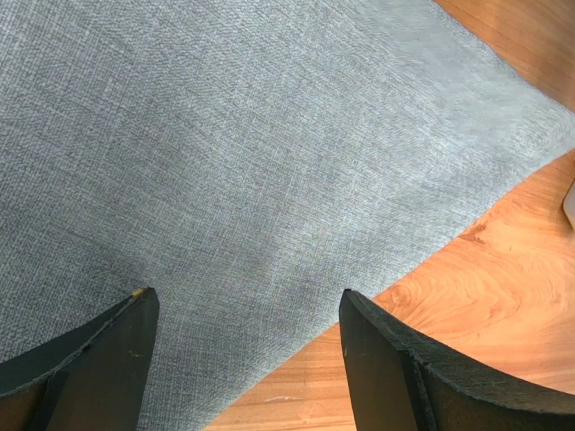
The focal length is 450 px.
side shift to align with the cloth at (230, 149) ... 0.006 m left
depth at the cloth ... 0.164 m
